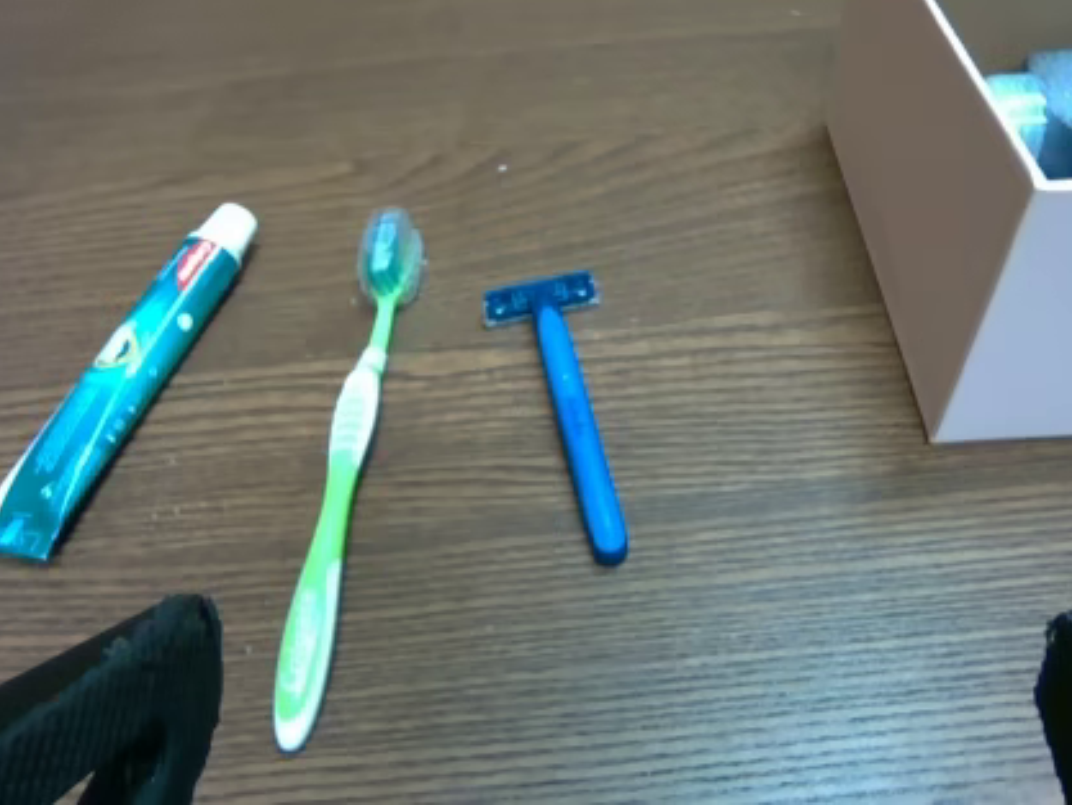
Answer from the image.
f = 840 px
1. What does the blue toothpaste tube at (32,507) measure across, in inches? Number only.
0.9
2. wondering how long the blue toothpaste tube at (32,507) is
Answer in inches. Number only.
5.7
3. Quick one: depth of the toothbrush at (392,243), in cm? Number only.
30.7
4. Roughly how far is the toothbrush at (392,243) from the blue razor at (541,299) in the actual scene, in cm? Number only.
5.9
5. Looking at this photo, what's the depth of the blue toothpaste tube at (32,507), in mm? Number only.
246
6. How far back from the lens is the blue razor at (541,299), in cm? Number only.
30.6
